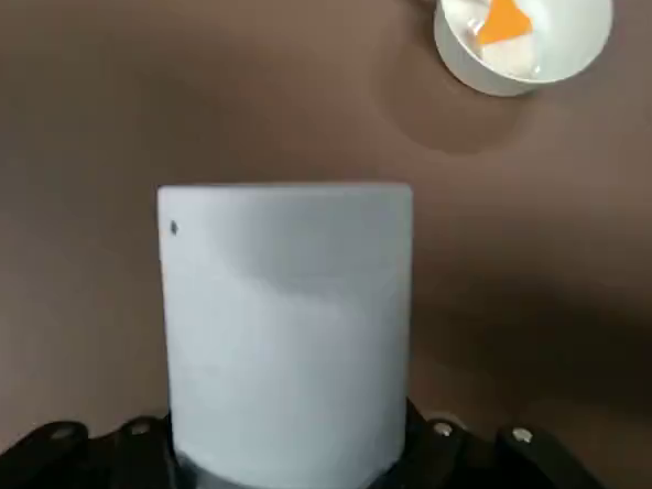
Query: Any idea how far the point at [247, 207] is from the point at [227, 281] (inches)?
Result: approximately 0.6 in
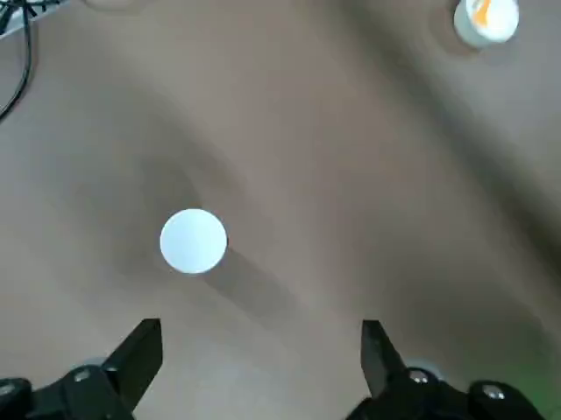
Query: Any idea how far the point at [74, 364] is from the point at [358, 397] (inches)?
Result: approximately 15.8 in
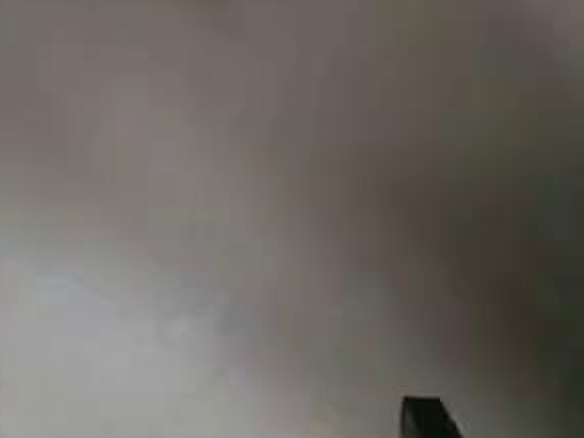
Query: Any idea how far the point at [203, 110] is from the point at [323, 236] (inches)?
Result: approximately 3.3 in
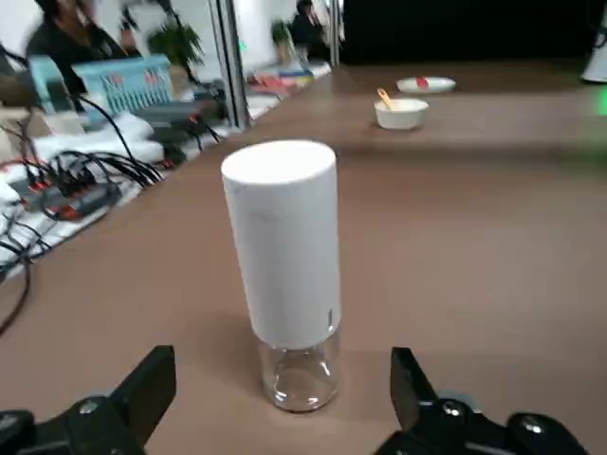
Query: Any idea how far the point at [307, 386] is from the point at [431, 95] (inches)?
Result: approximately 43.0 in
